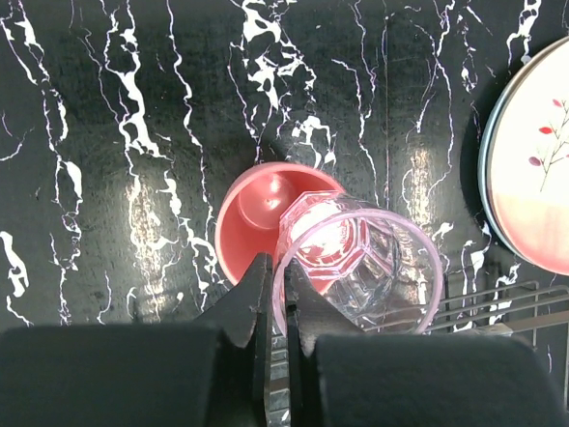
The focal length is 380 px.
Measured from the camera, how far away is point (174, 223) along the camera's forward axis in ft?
0.97

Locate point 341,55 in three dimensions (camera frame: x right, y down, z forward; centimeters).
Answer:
(4.4, -12.1, 28.8)

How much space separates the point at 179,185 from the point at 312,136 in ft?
0.36

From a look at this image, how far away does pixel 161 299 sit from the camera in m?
0.31

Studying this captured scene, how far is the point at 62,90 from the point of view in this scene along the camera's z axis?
26.5 centimetres

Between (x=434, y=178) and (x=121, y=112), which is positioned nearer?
(x=121, y=112)

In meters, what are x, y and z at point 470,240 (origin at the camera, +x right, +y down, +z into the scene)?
(0.170, 0.024, 0.340)

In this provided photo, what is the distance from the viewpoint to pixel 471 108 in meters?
0.31

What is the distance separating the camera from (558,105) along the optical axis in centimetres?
30.5

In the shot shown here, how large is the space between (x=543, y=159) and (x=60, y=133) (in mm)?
383

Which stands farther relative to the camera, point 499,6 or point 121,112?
point 499,6

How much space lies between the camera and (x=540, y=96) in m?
0.30

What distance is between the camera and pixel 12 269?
28.6cm

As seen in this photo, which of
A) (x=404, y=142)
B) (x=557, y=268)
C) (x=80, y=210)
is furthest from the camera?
(x=557, y=268)

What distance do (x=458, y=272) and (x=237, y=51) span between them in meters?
0.27

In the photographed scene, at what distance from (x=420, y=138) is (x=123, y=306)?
11.06 inches

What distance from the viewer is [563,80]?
0.30m

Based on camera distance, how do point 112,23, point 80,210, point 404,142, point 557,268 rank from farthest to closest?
point 557,268
point 404,142
point 80,210
point 112,23

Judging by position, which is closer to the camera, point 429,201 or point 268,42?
point 268,42

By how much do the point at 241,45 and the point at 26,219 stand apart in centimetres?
20.6

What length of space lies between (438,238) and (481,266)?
55mm

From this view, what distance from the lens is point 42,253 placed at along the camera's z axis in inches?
11.29

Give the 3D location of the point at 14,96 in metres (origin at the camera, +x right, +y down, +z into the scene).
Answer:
(-0.189, -0.082, 0.261)
